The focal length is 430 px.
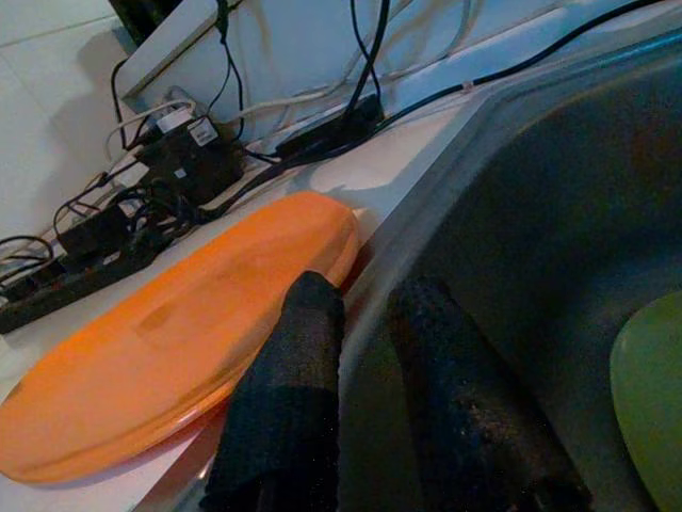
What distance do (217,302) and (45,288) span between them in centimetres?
41.4

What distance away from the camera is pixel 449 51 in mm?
427

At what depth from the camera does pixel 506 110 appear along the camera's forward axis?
323mm

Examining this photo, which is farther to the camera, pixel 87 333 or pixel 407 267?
pixel 87 333

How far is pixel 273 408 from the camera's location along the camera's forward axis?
0.062 meters

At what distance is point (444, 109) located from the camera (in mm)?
409

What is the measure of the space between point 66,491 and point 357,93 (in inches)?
15.35

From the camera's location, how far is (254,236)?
0.985ft

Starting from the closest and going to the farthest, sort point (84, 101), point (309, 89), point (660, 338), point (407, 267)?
point (407, 267) < point (660, 338) < point (309, 89) < point (84, 101)

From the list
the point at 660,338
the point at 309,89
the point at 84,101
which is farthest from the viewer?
the point at 84,101

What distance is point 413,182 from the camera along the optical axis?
296mm

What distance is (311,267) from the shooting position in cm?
21.5

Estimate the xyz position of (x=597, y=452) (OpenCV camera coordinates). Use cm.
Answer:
(15.3, 11.8, 24.9)

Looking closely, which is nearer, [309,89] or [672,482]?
[672,482]

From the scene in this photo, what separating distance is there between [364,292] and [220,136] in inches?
20.36

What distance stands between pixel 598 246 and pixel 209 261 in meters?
0.286

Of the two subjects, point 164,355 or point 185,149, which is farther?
point 185,149

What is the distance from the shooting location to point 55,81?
0.701 metres

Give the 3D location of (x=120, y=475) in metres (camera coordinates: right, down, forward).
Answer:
(-0.083, 0.085, 0.162)

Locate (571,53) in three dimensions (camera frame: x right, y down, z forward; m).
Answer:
(0.194, -0.165, 0.351)

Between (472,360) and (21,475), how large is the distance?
19.8cm

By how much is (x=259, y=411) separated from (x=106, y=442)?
0.137m

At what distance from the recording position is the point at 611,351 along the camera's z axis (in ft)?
0.962
